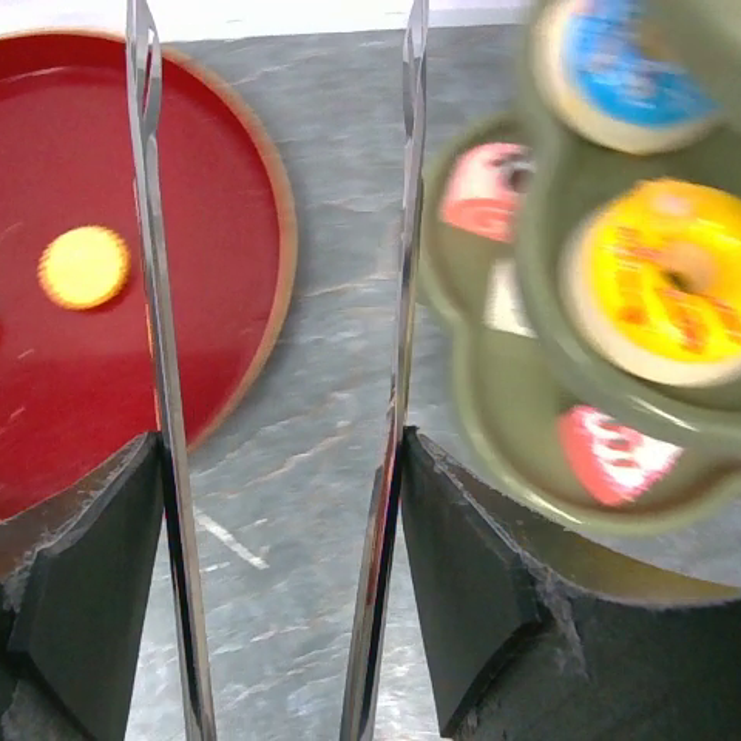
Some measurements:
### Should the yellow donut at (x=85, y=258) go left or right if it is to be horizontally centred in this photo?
right

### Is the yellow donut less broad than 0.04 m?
no

